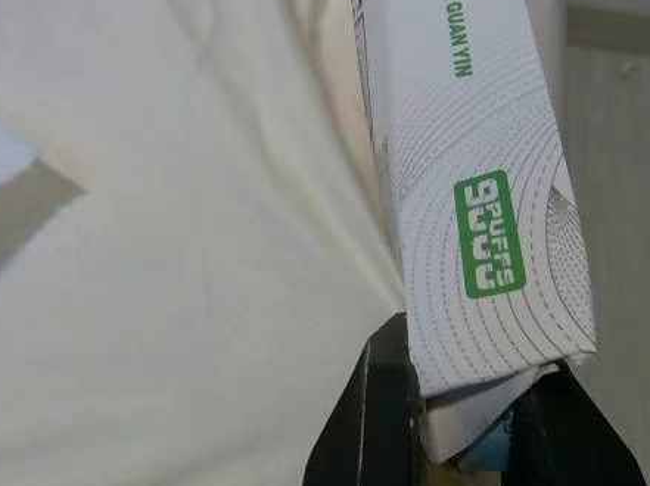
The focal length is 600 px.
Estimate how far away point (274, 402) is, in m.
0.100
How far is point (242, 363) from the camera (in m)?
0.104
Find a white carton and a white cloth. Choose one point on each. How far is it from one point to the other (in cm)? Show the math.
White carton: pixel (479, 206), depth ≈ 9.6 cm
White cloth: pixel (161, 336), depth ≈ 10.6 cm
Offset in the image plane ≈ 6.0 cm
Depth offset = 10.6 - 9.6 = 1.0 cm
Distance = √(offset in the image plane² + depth offset²) = √(6.0² + 1.0²) = 6.1 cm
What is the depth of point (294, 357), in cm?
10.7
